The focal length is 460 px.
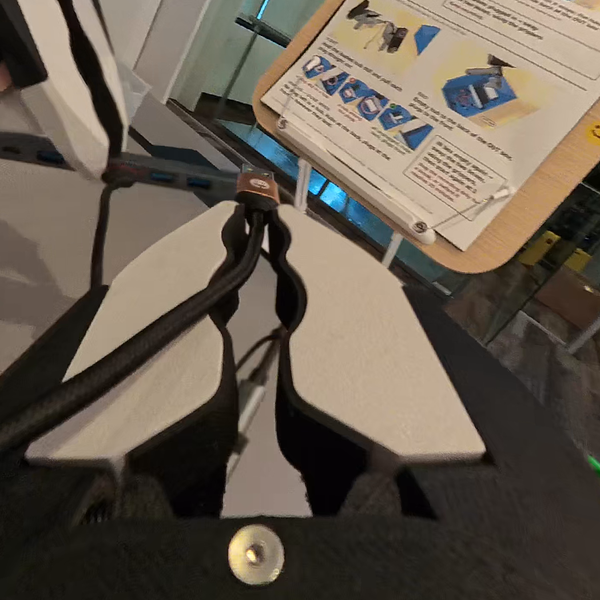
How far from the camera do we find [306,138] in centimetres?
48.3

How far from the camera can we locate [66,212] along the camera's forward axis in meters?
0.396

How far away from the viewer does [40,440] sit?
6.7 cm

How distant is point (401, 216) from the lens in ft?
1.477

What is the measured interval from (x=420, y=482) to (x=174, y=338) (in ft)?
0.147

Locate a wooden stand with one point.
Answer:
(562, 189)

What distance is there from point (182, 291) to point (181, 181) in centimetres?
15.3

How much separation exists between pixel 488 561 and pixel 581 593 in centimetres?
1.1

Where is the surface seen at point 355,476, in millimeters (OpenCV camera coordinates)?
(7, 25, 72)

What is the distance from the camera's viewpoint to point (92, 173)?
0.675 ft

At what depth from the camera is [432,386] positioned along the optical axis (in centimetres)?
7.9

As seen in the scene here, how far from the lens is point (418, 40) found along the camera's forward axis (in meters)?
0.474

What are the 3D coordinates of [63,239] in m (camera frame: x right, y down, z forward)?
(-0.201, -0.053, 0.368)

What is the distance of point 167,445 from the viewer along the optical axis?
0.225ft
